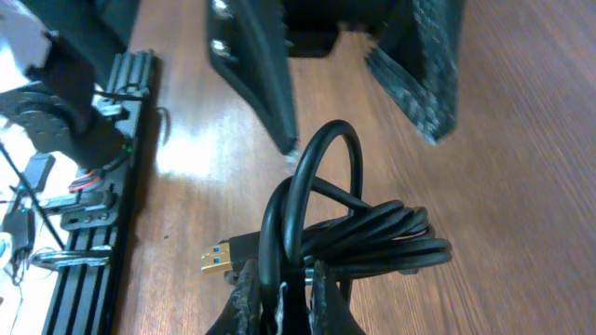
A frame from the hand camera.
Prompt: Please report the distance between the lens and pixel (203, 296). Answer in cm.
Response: 31.2 cm

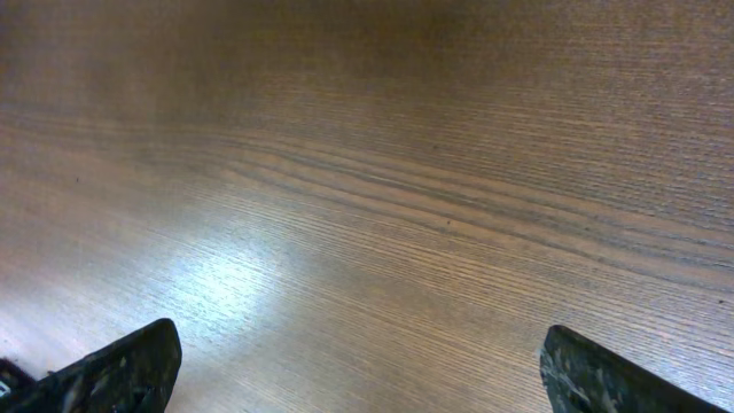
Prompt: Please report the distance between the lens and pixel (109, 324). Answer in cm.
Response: 39.1 cm

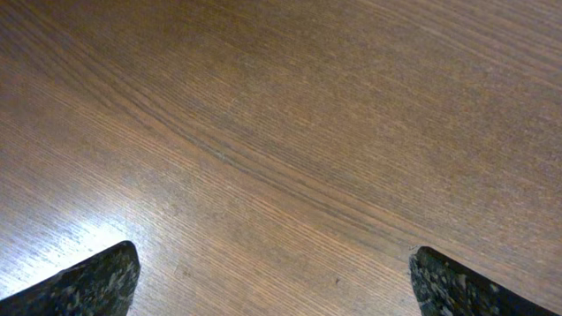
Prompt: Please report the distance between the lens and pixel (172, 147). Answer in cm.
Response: 24.6 cm

